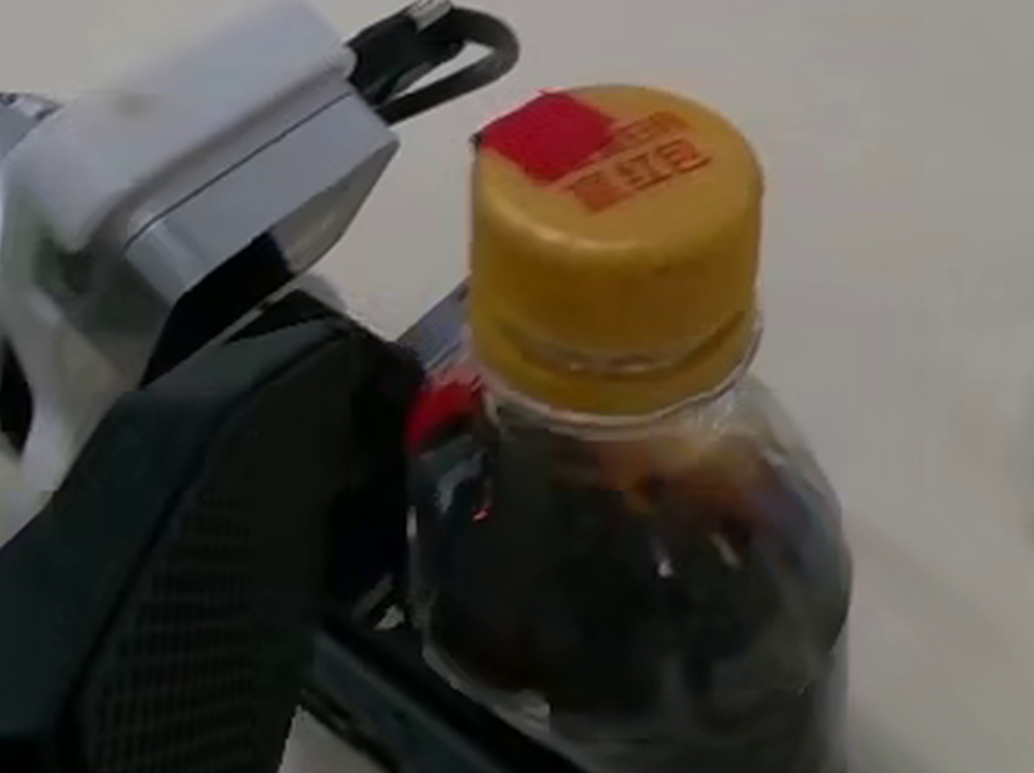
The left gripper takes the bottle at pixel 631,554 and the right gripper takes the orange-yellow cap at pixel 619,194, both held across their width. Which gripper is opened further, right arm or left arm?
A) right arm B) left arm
B
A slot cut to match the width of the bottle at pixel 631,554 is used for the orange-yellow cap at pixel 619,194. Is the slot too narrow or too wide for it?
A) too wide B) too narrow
A
